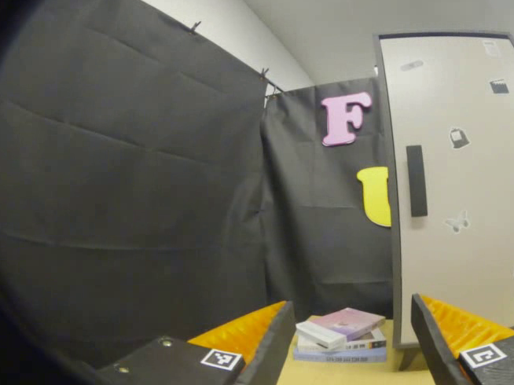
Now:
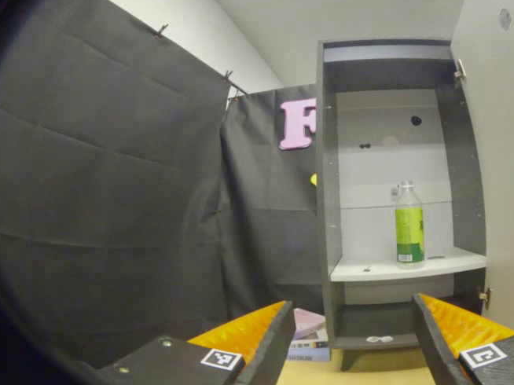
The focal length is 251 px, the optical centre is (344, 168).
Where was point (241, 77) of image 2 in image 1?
[276, 75]
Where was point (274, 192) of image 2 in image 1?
[320, 190]
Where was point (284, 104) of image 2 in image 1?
[325, 101]
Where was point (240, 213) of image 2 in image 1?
[285, 211]
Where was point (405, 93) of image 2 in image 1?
hidden
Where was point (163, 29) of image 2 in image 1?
[196, 26]
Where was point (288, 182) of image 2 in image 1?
[332, 179]
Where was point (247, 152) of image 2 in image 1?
[289, 150]
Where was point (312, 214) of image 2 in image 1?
[359, 211]
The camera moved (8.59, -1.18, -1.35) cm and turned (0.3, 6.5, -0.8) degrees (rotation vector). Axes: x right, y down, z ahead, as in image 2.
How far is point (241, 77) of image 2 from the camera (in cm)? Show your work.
In image 1: (276, 75)
Lens distortion: too large to triangulate
Depth by eye ≈ 199.9 cm
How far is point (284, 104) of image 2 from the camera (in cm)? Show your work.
In image 1: (325, 101)
Lens distortion: too large to triangulate
Depth by eye ≈ 132.1 cm
